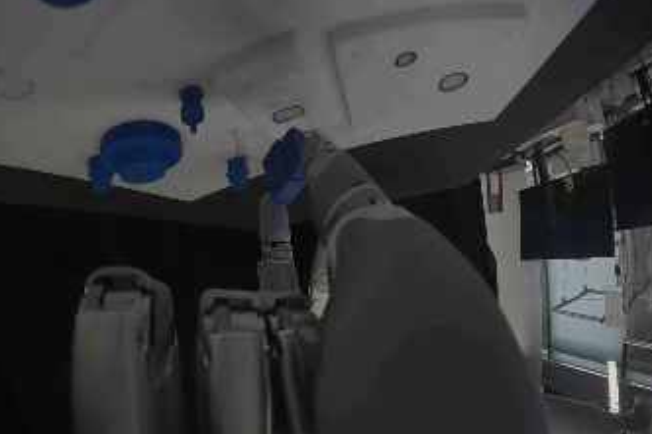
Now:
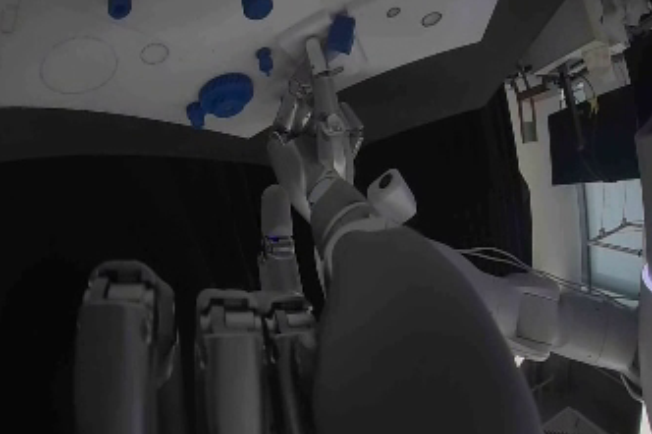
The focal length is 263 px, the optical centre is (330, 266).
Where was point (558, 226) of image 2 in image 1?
[521, 295]
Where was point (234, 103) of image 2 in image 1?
[150, 166]
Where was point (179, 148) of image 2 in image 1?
[99, 204]
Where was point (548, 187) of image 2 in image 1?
[517, 261]
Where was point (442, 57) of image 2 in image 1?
[443, 133]
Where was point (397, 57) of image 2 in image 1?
[390, 127]
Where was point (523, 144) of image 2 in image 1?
[490, 215]
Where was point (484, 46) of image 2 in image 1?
[493, 124]
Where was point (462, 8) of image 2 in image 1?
[494, 73]
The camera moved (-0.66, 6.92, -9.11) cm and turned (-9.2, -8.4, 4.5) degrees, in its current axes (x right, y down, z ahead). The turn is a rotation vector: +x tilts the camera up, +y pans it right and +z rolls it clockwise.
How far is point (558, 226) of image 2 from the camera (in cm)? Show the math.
Match in image 1: (521, 295)
Lens distortion: too large to triangulate
Estimated depth ≈ 273.2 cm
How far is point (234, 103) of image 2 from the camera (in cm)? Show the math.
Match in image 1: (150, 166)
Lens distortion: too large to triangulate
Estimated depth ≈ 25.7 cm
